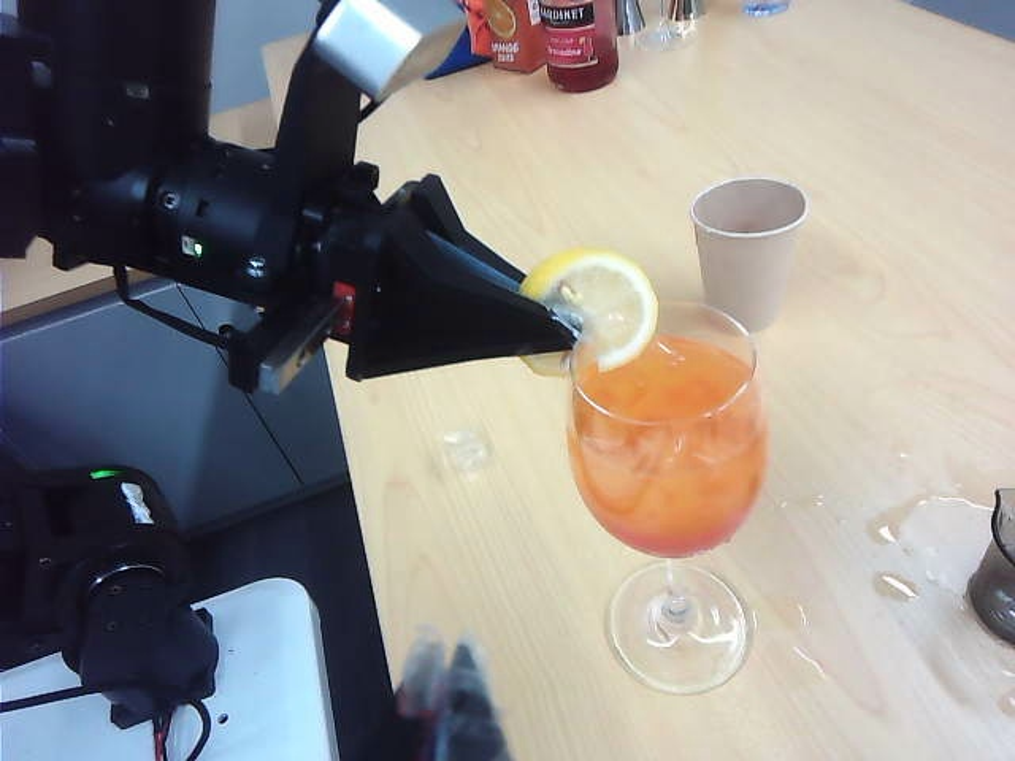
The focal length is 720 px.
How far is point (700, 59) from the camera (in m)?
0.89
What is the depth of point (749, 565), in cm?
40.6
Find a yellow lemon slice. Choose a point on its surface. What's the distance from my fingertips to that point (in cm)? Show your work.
Where the fingertips would meet: pixel (449, 658), depth ≈ 9.6 cm
Yellow lemon slice: pixel (597, 289), depth ≈ 26.4 cm
Ahead = object depth - fingertip depth = 26.4 - 9.6 = 16.8 cm
Right of the fingertips ≈ 3.8 cm
Down from the fingertips ≈ -7.0 cm
Total distance = sqrt(ahead^2 + right^2 + down^2) = sqrt(16.8^2 + 3.8^2 + (-7.0)^2) = 18.6 cm
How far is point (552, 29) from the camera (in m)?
0.84
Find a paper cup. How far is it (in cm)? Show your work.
Location: (749, 217)
Edge pixels: (696, 236), (791, 262)
Size in the image = sqrt((791 - 696)^2 + (262 - 236)^2) = 98 px
Real size ≈ 6.7 cm
Depth = focal length * real size / size in the image = 720 * 6.7 / 98 = 49.2 cm
